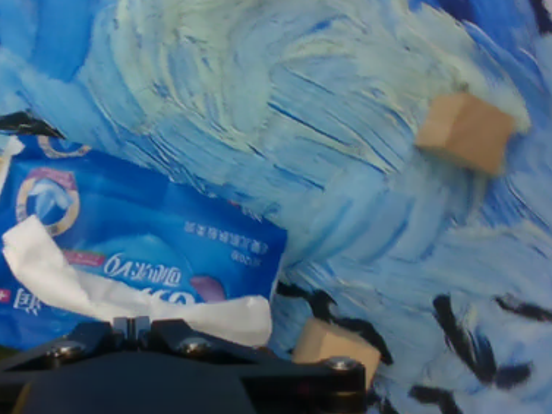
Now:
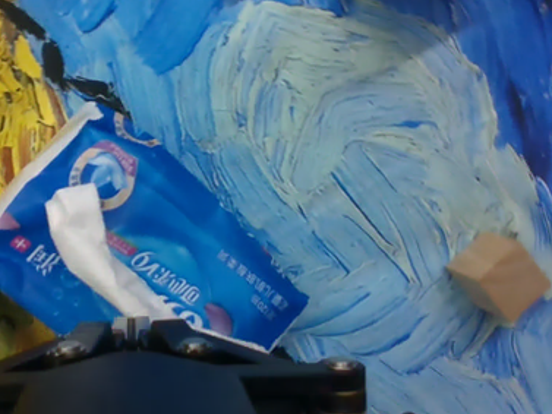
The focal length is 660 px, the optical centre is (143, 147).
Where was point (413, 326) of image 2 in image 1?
[407, 213]
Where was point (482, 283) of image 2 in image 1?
[448, 147]
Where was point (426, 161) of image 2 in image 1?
[351, 53]
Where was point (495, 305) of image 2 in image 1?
[471, 161]
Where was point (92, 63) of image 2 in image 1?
[2, 98]
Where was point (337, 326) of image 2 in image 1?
[334, 243]
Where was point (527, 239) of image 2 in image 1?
[479, 84]
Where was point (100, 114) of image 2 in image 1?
[22, 146]
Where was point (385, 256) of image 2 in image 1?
[352, 158]
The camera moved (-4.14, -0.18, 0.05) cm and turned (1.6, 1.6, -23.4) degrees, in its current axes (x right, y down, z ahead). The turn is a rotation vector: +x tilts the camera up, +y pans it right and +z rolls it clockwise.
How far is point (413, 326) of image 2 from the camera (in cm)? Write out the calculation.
Same point in image 1: (407, 213)
Lens distortion: small
With the camera's turn undone = (407, 213) rotated by (-1.6, -1.6, 23.4) degrees = (336, 326)
Shift in x = 336 - 413 = -77 px
Pixels from centre = 336 - 143 = 193 px
Depth = (focal length * move right - pixels from centre * move ahead) / shift = (660 * (-4.14) - 193 * 0.05) / (-77) = (-2732.4 - 9.65) / (-77) = -2742.05 / (-77) = 35.6 cm
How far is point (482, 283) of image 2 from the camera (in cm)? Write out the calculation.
Same point in image 1: (448, 147)
Lens distortion: small
With the camera's turn undone = (448, 147) rotated by (-1.6, -1.6, 23.4) degrees = (399, 281)
Shift in x = 399 - 482 = -83 px
Pixels from centre = 399 - 143 = 256 px
Depth = (focal length * move right - pixels from centre * move ahead) / shift = (660 * (-4.14) - 256 * 0.05) / (-83) = (-2732.4 - 12.8) / (-83) = -2745.2 / (-83) = 33.1 cm
